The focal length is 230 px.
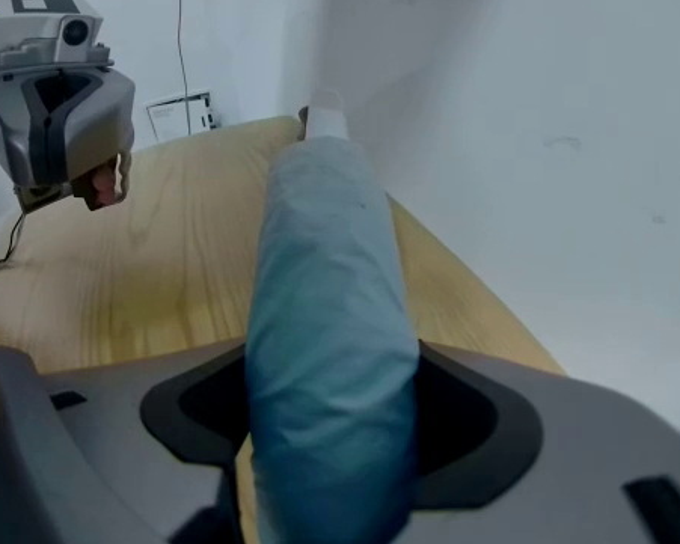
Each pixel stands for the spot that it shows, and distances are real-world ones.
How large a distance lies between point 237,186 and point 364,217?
0.680 feet

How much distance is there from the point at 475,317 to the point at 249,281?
0.181 meters

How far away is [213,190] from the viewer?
23.0cm

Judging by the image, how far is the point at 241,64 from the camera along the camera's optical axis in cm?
47.7

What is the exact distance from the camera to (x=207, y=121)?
0.731 metres

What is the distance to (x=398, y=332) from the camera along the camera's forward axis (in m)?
0.082

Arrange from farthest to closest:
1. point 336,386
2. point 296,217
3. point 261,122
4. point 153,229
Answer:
point 261,122, point 153,229, point 296,217, point 336,386

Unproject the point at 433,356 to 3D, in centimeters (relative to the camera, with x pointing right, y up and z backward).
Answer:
(3.5, -3.3, -8.3)

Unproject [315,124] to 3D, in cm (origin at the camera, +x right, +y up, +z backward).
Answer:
(-1.6, 9.2, -12.3)

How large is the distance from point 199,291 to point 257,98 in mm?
589

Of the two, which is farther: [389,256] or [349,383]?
[389,256]

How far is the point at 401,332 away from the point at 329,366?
3.0 centimetres

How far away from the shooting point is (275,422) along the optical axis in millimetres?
70

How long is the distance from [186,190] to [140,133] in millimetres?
937

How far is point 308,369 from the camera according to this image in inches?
2.72

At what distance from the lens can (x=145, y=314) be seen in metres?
0.144

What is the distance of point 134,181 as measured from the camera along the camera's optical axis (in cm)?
23.7

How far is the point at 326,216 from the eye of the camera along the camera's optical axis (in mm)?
90

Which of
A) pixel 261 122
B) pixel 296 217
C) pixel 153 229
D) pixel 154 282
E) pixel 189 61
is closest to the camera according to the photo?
pixel 296 217

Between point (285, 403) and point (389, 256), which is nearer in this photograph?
point (285, 403)

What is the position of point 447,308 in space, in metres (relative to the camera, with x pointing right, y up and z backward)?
(0.084, -0.031, -0.173)

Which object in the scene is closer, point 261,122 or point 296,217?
point 296,217
